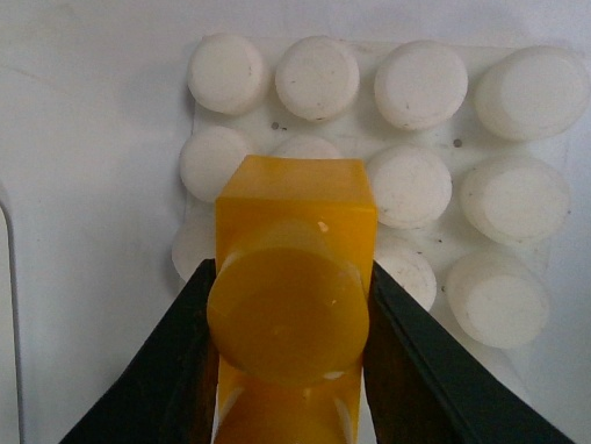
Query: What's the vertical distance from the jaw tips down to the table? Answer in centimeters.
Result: 7.4 cm
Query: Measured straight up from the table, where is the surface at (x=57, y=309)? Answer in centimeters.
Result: 0.0 cm
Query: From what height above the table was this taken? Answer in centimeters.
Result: 17.2 cm
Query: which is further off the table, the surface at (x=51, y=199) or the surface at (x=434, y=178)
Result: the surface at (x=434, y=178)
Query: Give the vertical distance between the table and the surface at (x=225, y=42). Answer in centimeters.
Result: 2.5 cm
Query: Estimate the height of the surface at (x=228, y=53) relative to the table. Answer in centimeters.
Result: 2.5 cm
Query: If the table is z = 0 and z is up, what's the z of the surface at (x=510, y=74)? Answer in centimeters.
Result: 2.3 cm
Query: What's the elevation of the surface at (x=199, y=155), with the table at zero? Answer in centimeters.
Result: 2.4 cm
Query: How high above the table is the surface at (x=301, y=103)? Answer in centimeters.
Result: 2.6 cm
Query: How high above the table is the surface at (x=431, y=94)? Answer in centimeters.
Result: 2.4 cm
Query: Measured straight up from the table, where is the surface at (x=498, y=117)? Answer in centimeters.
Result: 2.0 cm
